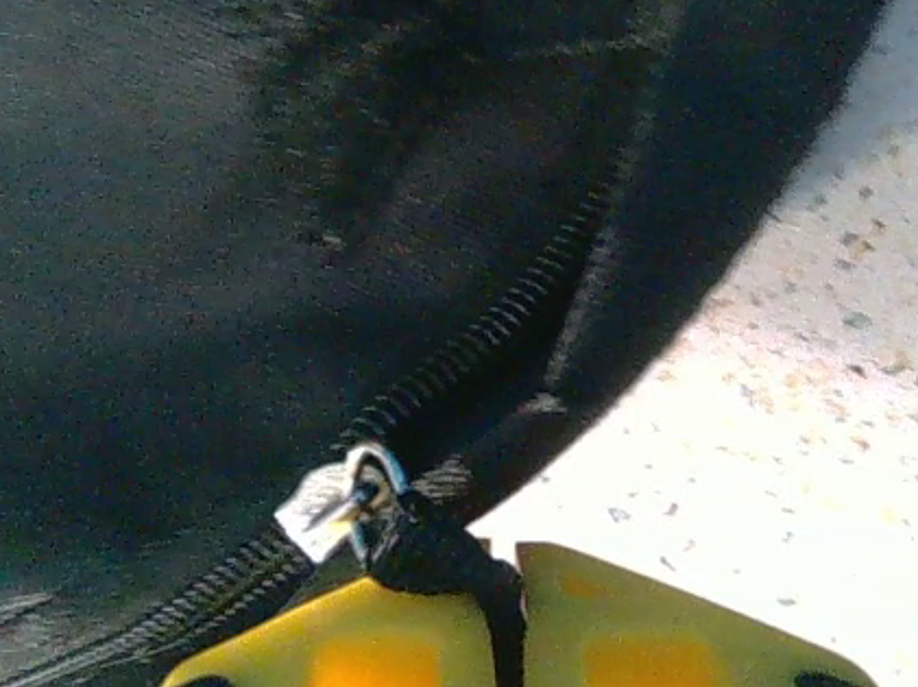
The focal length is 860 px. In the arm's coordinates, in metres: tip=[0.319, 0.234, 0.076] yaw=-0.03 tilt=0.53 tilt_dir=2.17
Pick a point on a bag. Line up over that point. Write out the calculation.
Bag: at (284, 101)
Where the gripper would land: (625, 444)
Gap right in the picture ≈ -0.049 m
Gap up in the picture ≈ 0.060 m
Picture right, in the arm's axes = (cos(yaw), sin(yaw)) = (cos(-0.03), sin(-0.03)) = (1.000, -0.030)
Picture up, in the arm's axes = (-sin(yaw), cos(yaw)) = (0.030, 1.000)
Move = gap right × picture right + gap up × picture up = -0.049 × (1.000, -0.030) + 0.060 × (0.030, 1.000) = (-0.047, 0.061) m
New position = tip + move = (0.319, 0.234) + (-0.047, 0.061) = (0.272, 0.295) m
Length of the move = √((-0.047)² + 0.061²) = 0.077 m
Lined up before the move (within 0.02 m)? 0.077 ≥ 0.02, so no
